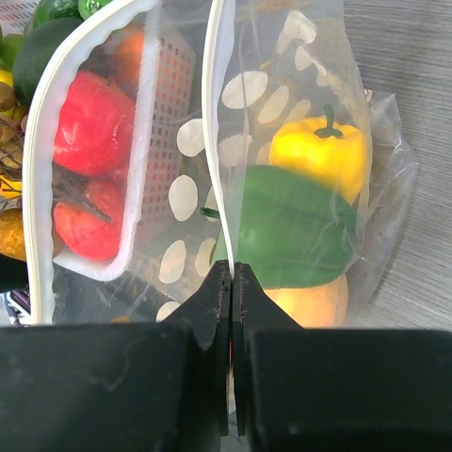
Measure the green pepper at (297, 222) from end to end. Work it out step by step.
Actual size ≈ 7.2 cm
Edge pixels: (290, 286), (303, 176)
Size in the image = √((303 - 290)² + (286 - 176)²) = 111 px
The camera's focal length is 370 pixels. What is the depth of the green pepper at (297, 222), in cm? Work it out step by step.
Distance from the camera = focal length × actual size / size in the image = 370 × 7.2 / 111 = 24.0 cm
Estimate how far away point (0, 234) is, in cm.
30.7
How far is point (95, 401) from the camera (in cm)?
3.1
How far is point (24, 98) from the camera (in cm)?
31.3
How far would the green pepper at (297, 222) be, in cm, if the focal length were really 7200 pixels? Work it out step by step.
Distance from the camera = focal length × actual size / size in the image = 7200 × 7.2 / 111 = 467.0 cm
